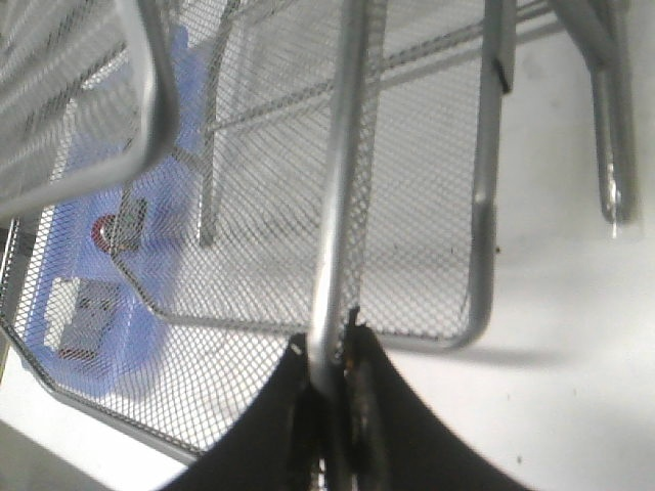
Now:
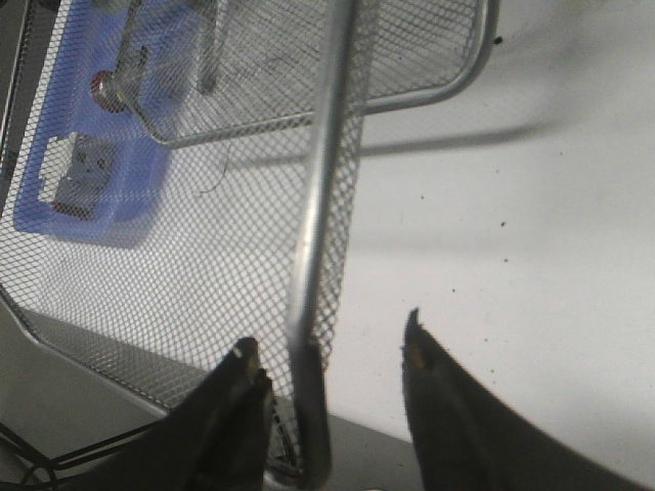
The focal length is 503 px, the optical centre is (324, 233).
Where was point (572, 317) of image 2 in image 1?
out of view
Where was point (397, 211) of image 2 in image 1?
hidden
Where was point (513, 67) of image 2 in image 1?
[515, 282]
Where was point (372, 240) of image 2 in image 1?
hidden
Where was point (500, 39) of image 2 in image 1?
[499, 249]
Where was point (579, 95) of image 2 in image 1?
[587, 330]
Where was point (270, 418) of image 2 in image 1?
on the gripper
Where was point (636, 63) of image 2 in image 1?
[643, 307]
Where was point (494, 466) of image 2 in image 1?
on the gripper
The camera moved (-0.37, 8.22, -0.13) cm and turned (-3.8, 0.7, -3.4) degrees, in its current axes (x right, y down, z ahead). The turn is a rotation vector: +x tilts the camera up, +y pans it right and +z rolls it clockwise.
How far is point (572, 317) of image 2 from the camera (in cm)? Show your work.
Match in image 1: out of view, so can't triangulate
Depth by eye ≈ 17.8 cm
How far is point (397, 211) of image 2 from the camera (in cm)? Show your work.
Match in image 1: hidden, so can't triangulate
Depth by eye ≈ 23.9 cm
